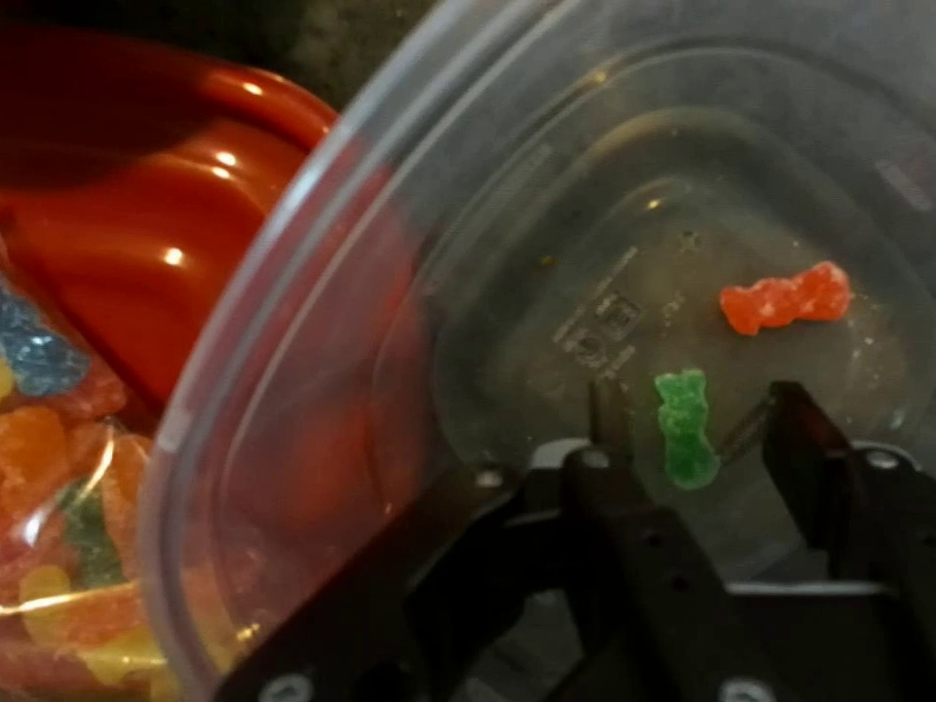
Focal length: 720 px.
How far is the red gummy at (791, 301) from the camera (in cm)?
16.9
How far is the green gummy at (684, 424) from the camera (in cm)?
18.9
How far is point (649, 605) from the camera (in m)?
0.084
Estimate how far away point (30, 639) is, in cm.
14.9
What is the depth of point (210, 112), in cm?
15.0
